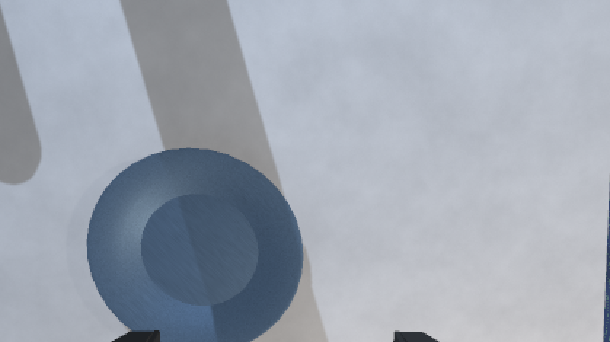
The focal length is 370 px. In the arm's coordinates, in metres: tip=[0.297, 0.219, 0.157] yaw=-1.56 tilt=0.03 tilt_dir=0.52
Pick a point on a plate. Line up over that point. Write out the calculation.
Plate: at (195, 249)
Going straight down, the gripper lands at: (282, 205)
Gap right in the picture ≈ -0.080 m
Gap up in the picture ≈ -0.046 m
Picture right, in the arm's axes = (cos(yaw), sin(yaw)) = (cos(-1.56), sin(-1.56)) = (0.011, -1.000)
Picture up, in the arm's axes = (-sin(yaw), cos(yaw)) = (1.000, 0.011)
Move = gap right * picture right + gap up * picture up = -0.080 * (0.011, -1.000) + (-0.046) * (1.000, 0.011) = (-0.047, 0.079) m
New position = tip + move = (0.297, 0.219) + (-0.047, 0.079) = (0.250, 0.298) m
Length of the move = sqrt((-0.047)^2 + 0.079^2) = 0.092 m
Lined up before the move (within 0.02 m)? 0.092 >= 0.02, so no
